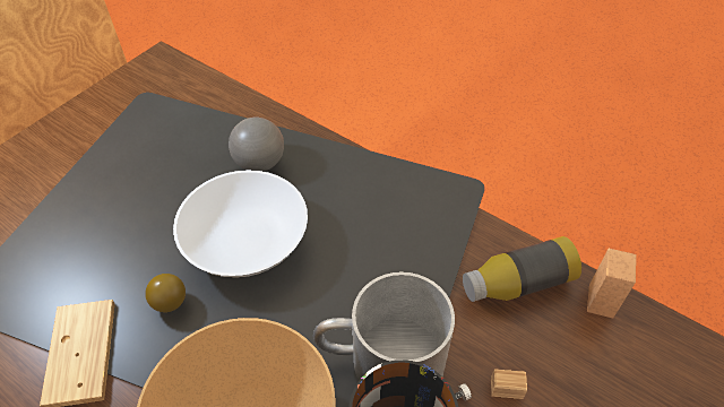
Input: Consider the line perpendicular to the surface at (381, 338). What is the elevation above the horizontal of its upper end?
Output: 90°
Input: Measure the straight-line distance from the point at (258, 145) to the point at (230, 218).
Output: 9.2 cm
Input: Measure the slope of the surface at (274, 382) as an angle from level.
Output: 42°
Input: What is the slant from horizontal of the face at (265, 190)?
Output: 51°
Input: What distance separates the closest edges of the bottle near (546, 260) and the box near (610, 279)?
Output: 1.5 cm
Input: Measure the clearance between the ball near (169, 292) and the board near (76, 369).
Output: 3.9 cm
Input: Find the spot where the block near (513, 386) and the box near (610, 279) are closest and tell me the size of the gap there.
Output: 11.0 cm
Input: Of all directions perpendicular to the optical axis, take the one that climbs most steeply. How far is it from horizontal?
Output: 39°
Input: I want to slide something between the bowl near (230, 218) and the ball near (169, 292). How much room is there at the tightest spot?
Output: 2.0 cm
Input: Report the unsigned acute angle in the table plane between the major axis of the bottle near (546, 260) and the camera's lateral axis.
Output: 18°
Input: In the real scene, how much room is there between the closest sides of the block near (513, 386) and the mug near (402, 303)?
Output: 4.5 cm
